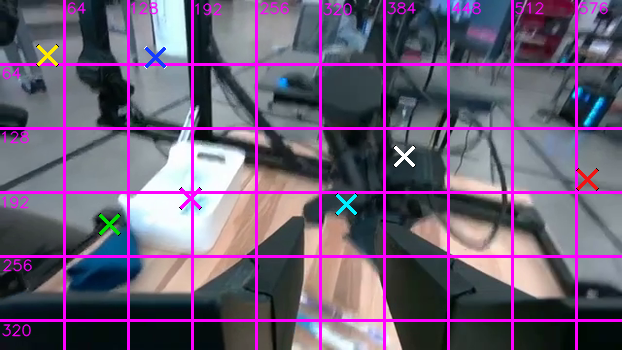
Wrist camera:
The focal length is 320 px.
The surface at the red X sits 9.2 ft from the camera.
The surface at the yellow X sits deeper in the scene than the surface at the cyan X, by 10.7 ft.
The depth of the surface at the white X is 1.1 ft.
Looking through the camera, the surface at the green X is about 1.7 ft away.
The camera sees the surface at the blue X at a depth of 13.4 ft.
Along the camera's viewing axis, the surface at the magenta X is 1.8 ft out.
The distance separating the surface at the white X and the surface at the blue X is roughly 15.1 ft.
